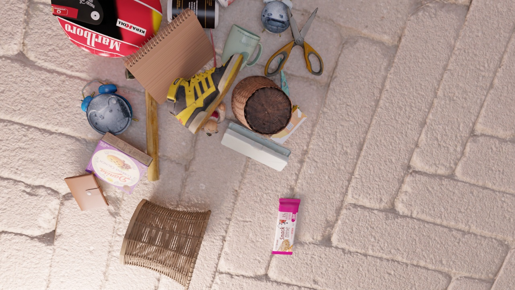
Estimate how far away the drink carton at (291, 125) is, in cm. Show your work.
Endpoints: (300, 111), (276, 142)
Real size ≈ 11.6 cm
Apparent size = √((300 - 276)² + (142 - 111)²) = 39 px
Focal length ≈ 370 px
Distance = focal length · real size / apparent size = 370 · 11.6 / 39 = 110.1 cm
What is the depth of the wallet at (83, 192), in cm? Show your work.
Endpoints: (64, 179), (107, 205)
Real size ≈ 14.7 cm
Apparent size = √((107 - 64)² + (205 - 179)²) = 50 px
Distance = focal length · real size / apparent size = 370 · 14.7 / 50 = 108.8 cm
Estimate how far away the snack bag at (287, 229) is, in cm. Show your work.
Endpoints: (289, 198), (282, 254)
Real size ≈ 18.2 cm
Apparent size = √((289 - 282)² + (254 - 198)²) = 56 px
Distance = focal length · real size / apparent size = 370 · 18.2 / 56 = 120.2 cm
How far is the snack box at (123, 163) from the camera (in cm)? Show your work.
Endpoints: (95, 149), (142, 176)
Real size ≈ 15.3 cm
Apparent size = √((142 - 95)² + (176 - 149)²) = 54 px
Distance = focal length · real size / apparent size = 370 · 15.3 / 54 = 104.8 cm
